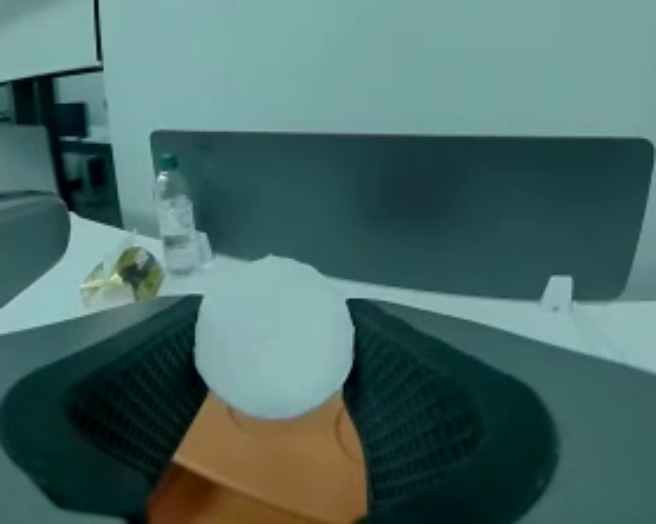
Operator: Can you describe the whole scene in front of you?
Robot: My dark gripper fingers are around a rounded white object, with an orange surface below it. Behind that is a white desk with a clear plastic bottle and a shiny, crinkled packet on it. A dark grey divider panel stands along the back of the desk, in front of a pale wall.
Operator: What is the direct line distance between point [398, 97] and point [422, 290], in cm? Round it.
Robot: 38 cm
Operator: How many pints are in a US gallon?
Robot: There are 8 pints in a US gallon.
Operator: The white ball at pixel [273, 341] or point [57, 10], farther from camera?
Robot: point [57, 10]
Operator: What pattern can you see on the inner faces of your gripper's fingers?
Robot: They have a grid-like pattern of ridges.
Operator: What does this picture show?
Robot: It shows a gripper with dark fingers at a round white object, in front of a white desk with a bottle, a shiny packet and a grey divider panel.
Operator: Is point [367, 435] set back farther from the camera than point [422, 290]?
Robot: nope
